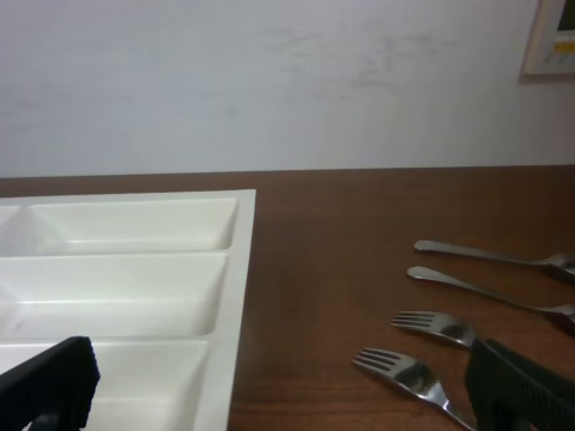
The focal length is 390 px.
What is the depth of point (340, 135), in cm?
59.7
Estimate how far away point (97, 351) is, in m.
0.260
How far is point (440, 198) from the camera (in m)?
0.526
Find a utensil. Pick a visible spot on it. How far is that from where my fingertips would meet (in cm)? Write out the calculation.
Where the fingertips would meet: at (276, 356), depth ≈ 9.5 cm
Utensil: at (406, 372), depth ≈ 27.4 cm
Ahead = object depth − fingertip depth = 27.4 − 9.5 = 17.9 cm
Right of the fingertips ≈ 9.2 cm
Down from the fingertips ≈ 7.8 cm
Total distance = √(ahead² + right² + down²) = √(17.9² + 9.2² + 7.8²) = 21.6 cm
